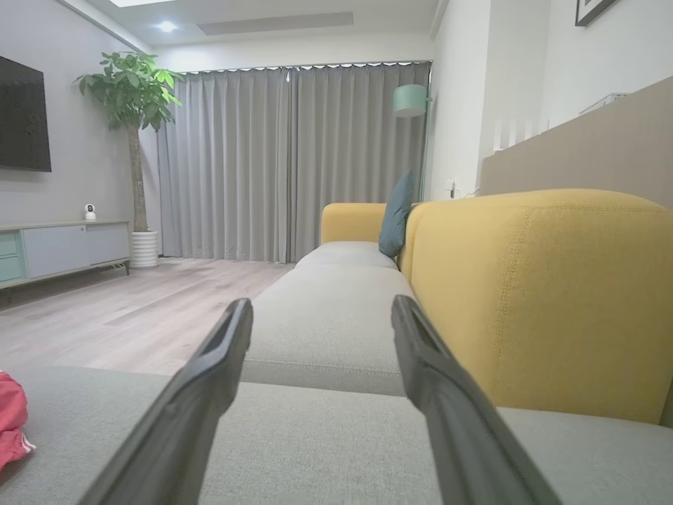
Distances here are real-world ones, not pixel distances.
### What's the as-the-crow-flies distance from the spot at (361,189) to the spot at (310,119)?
0.90 metres

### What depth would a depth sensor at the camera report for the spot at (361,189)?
3.77 metres

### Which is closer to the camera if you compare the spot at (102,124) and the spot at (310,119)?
the spot at (102,124)

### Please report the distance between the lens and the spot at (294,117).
3.76 metres

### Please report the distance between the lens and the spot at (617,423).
0.47 metres

